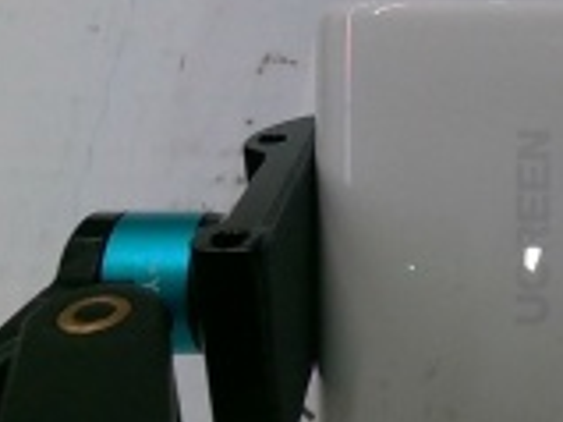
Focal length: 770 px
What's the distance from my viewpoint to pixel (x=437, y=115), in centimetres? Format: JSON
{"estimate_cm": 7.2}
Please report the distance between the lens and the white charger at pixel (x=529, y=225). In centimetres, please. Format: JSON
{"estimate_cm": 7.1}
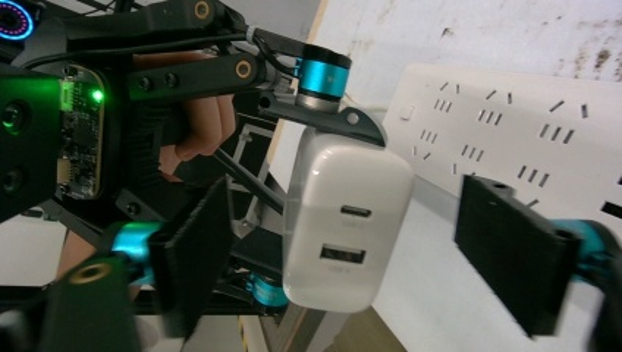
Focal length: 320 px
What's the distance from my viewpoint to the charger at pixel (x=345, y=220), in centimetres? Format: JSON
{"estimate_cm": 6.8}
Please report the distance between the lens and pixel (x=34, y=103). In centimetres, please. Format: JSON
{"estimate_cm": 8.5}
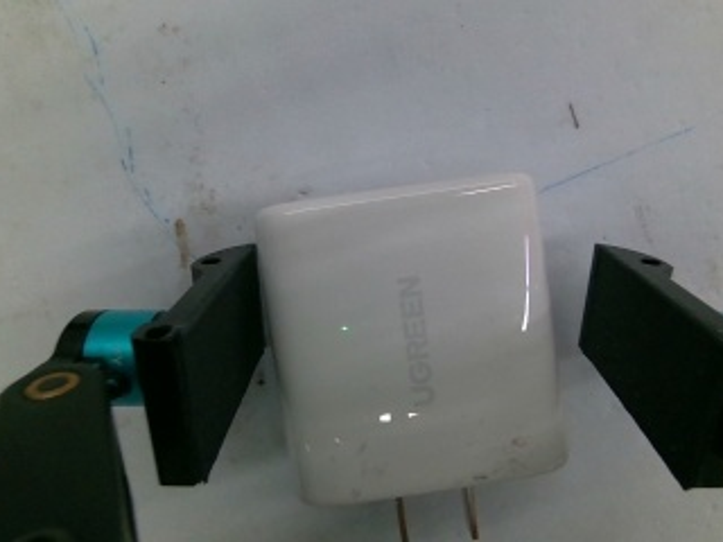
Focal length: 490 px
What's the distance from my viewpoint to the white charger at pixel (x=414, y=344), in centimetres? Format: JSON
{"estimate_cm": 8.5}
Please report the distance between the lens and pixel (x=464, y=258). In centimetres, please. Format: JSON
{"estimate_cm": 8.5}
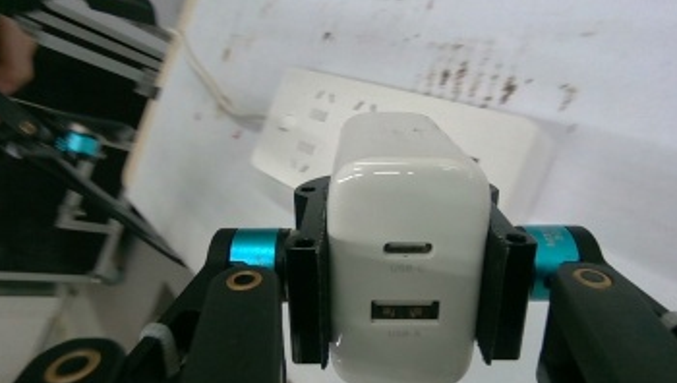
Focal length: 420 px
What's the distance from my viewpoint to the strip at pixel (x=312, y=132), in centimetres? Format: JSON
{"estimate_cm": 30.1}
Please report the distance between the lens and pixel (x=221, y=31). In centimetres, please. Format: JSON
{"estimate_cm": 49.5}
